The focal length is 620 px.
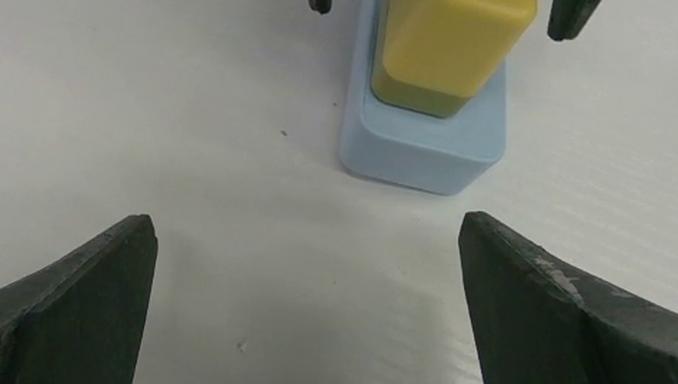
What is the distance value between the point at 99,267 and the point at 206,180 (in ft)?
0.291

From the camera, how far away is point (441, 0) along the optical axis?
0.131 m

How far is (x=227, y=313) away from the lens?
17.6cm

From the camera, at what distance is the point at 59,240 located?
0.607 feet

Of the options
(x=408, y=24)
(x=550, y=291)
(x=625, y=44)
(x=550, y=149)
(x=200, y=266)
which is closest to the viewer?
(x=550, y=291)

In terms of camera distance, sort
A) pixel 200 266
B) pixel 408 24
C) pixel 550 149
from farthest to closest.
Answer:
1. pixel 550 149
2. pixel 200 266
3. pixel 408 24

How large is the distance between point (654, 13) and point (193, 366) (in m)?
0.206

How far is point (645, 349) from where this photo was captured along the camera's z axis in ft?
0.237

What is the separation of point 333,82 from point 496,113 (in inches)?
2.56

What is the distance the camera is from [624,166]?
7.91 inches

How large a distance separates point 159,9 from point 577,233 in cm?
16.8

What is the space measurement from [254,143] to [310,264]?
4.6 cm

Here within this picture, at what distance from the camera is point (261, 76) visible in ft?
0.705

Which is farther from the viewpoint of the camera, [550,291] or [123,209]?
[123,209]

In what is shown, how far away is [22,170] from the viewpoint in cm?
19.6

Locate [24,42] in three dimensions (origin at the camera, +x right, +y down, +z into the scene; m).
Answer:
(-0.117, -0.056, 0.221)

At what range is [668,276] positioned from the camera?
184 mm

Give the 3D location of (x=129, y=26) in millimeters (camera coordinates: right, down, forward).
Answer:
(-79, -62, 225)

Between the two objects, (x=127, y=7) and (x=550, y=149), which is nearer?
(x=550, y=149)

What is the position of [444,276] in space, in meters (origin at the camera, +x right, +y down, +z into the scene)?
(0.030, 0.024, 0.182)

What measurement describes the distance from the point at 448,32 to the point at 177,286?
104mm

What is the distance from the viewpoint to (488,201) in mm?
194
